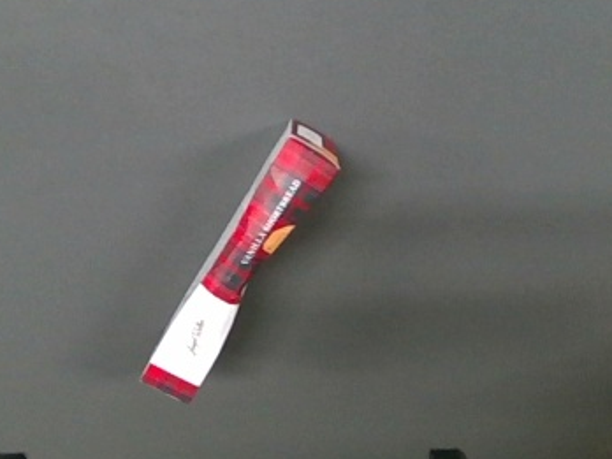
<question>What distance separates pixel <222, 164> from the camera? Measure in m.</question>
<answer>0.555m</answer>
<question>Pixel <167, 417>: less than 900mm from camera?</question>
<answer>yes</answer>
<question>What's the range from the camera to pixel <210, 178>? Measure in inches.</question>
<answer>21.9in</answer>
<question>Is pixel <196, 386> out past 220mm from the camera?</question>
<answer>yes</answer>
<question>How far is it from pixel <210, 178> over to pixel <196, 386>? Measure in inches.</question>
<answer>6.6in</answer>
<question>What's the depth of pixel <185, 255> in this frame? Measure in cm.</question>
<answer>57.4cm</answer>
